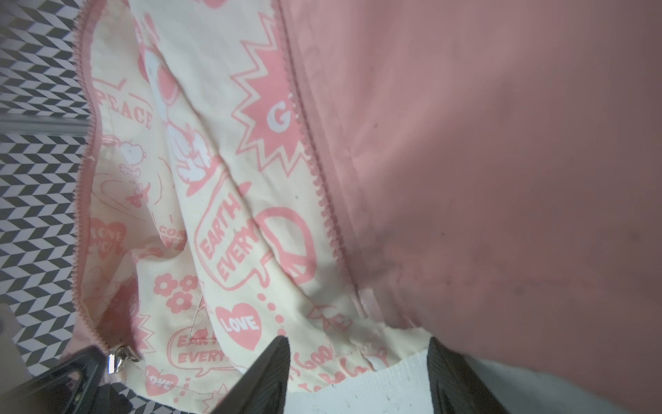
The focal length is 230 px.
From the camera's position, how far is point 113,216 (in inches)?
7.54

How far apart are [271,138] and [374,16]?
2.08 inches

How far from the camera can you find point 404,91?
0.222 feet

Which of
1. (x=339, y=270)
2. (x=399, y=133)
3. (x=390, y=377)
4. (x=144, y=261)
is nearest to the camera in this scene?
(x=399, y=133)

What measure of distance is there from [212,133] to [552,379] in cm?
15.0

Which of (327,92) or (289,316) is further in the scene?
(289,316)

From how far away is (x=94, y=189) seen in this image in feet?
0.609

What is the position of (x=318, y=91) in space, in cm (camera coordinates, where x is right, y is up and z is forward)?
(-1.0, 4.2, 8.4)

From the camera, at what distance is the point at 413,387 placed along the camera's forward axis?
0.399 feet

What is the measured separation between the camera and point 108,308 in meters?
0.189

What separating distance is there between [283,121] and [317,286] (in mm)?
66

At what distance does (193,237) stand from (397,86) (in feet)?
0.404

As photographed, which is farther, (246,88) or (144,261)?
(144,261)

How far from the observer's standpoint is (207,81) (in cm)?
9.7

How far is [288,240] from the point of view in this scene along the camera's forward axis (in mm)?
101

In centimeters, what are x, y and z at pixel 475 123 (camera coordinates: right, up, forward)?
(3.4, 2.3, 6.2)

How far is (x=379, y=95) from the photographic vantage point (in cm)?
7.4
